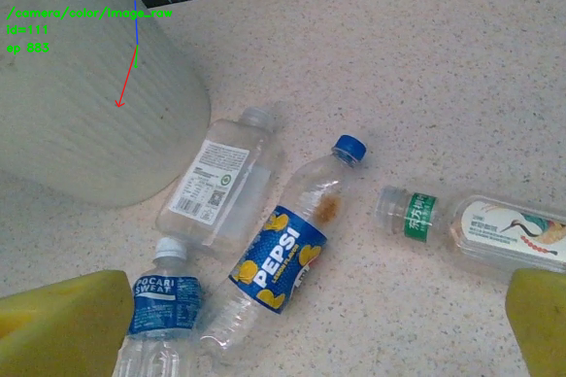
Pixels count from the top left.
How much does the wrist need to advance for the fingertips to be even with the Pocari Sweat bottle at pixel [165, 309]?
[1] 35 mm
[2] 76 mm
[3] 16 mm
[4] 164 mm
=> 4
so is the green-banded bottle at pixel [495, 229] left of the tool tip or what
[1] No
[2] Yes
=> 1
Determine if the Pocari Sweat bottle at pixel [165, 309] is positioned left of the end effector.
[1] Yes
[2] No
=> 1
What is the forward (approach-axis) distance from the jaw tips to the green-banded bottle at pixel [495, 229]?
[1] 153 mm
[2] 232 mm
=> 1
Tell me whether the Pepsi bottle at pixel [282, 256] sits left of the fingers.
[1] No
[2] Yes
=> 2
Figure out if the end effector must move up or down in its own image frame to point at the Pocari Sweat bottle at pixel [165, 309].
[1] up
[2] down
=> 2
